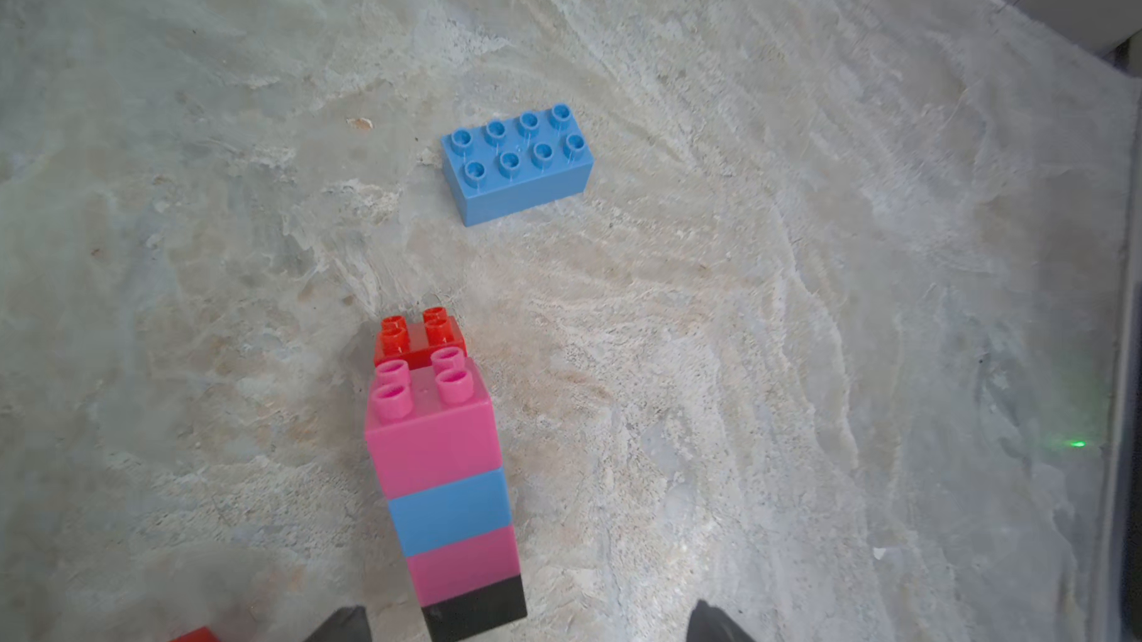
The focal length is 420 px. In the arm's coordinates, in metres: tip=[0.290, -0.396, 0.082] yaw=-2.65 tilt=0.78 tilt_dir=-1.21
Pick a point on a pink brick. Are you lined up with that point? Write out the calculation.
Pink brick: pixel (466, 565)
Going straight down, the gripper lands at: (517, 596)
Gap right in the picture ≈ -0.015 m
Gap up in the picture ≈ 0.009 m
Picture right, in the arm's axes = (cos(yaw), sin(yaw)) = (cos(-2.65), sin(-2.65)) = (-0.882, -0.472)
Picture up, in the arm's axes = (-sin(yaw), cos(yaw)) = (0.472, -0.882)
Move = gap right * picture right + gap up * picture up = -0.015 * (-0.882, -0.472) + 0.009 * (0.472, -0.882) = (0.017, -0.001) m
Target = tip + move = (0.290, -0.396) + (0.017, -0.001) = (0.307, -0.397) m
Length of the move = sqrt(0.017^2 + (-0.001)^2) = 0.017 m
Lined up (within 0.02 m)? 0.017 < 0.02, so yes
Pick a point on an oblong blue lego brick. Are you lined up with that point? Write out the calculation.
Oblong blue lego brick: pixel (449, 513)
Going straight down, the gripper lands at: (517, 596)
Gap right in the picture ≈ -0.021 m
Gap up in the picture ≈ 0.023 m
Picture right, in the arm's axes = (cos(yaw), sin(yaw)) = (cos(-2.65), sin(-2.65)) = (-0.882, -0.472)
Picture up, in the arm's axes = (-sin(yaw), cos(yaw)) = (0.472, -0.882)
Move = gap right * picture right + gap up * picture up = -0.021 * (-0.882, -0.472) + 0.023 * (0.472, -0.882) = (0.029, -0.010) m
Target = tip + move = (0.290, -0.396) + (0.029, -0.010) = (0.319, -0.406) m
Length of the move = sqrt(0.029^2 + (-0.010)^2) = 0.031 m
Lined up (within 0.02 m)? 0.031 >= 0.02, so no
